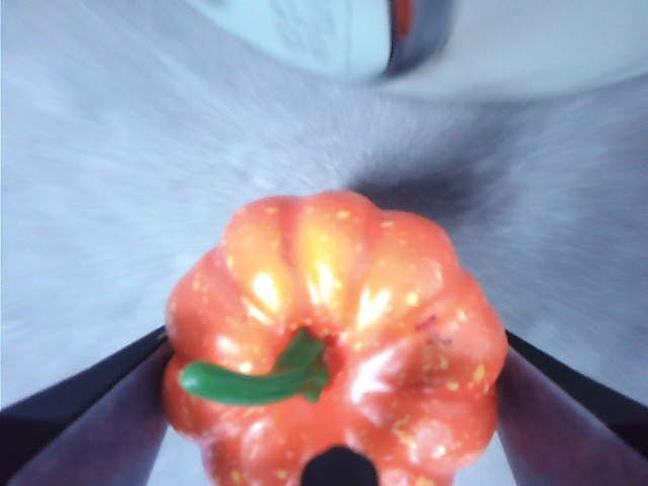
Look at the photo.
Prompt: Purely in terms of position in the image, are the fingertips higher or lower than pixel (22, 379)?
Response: higher

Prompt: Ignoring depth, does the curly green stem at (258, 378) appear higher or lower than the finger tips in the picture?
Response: lower

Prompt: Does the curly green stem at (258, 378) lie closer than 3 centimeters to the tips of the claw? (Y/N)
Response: N

